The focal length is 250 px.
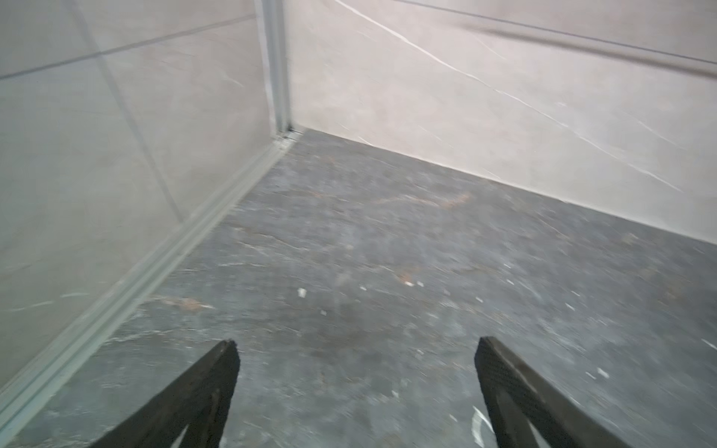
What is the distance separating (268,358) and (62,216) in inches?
9.69

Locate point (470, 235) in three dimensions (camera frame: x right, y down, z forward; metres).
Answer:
(0.169, 0.030, 0.378)

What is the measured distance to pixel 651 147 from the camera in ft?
1.305

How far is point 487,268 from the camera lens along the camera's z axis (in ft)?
1.113

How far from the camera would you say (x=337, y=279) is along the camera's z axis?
303 millimetres

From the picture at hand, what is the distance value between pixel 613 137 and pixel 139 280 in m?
0.717

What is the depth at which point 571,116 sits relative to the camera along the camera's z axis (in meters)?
0.407

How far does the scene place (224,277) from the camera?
0.946 ft

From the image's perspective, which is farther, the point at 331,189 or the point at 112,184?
the point at 331,189

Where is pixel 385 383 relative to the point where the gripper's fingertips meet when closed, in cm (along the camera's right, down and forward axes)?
(2.6, 9.8, 13.9)

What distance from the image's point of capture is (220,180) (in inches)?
17.45

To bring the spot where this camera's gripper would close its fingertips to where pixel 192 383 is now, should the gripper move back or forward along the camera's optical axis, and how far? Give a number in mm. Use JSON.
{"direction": "back", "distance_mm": 21}

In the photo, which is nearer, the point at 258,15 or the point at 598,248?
the point at 598,248

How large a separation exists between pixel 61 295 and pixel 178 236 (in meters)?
0.129

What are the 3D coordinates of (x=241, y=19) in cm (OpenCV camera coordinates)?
(-18.6, -29.1, 39.8)

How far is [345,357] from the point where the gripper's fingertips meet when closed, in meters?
0.171

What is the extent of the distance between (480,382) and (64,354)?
1.159 feet

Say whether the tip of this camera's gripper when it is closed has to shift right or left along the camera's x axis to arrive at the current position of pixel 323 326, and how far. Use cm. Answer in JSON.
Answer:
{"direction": "left", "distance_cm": 3.6}

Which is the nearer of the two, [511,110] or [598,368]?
[598,368]

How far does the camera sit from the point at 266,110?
1.687 ft

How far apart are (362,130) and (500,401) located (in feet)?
1.645

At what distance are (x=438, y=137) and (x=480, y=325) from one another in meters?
0.331

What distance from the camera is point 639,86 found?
0.361 m

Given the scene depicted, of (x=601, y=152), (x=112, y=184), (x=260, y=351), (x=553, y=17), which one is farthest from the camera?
(x=601, y=152)

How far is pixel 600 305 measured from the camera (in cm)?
32.0

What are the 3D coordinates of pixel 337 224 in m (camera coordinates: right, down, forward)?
(-0.029, 0.014, 0.363)

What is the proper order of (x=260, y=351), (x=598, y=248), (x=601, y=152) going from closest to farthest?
1. (x=260, y=351)
2. (x=598, y=248)
3. (x=601, y=152)
